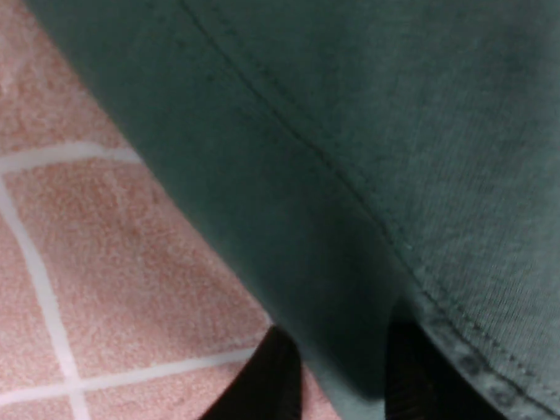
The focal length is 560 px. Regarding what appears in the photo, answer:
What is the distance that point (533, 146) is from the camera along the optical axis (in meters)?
0.093

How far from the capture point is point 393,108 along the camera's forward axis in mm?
90

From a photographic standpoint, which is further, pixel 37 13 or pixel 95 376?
pixel 95 376

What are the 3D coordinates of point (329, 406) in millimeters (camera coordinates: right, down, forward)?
(10, 41, 115)

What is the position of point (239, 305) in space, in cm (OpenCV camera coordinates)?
(-0.8, 1.9, 10.9)

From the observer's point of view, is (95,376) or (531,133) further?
(95,376)

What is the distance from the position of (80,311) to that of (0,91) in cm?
4.1

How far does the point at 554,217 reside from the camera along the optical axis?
0.099 meters

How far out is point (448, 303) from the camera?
0.339ft

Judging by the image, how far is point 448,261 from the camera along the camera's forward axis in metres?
0.101

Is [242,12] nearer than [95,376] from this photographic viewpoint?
Yes

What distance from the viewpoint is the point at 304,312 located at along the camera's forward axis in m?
0.105

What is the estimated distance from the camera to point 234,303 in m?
0.109

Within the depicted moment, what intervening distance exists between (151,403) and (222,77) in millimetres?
70

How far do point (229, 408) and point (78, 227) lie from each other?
0.042 meters

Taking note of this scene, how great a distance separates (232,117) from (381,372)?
0.189 ft

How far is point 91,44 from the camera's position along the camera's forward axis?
0.089m

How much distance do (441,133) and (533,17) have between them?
0.90 inches

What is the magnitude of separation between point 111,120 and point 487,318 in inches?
3.02

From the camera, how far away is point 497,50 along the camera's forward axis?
0.088 metres

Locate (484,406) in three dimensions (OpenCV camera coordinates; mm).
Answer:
(30, 29, 80)
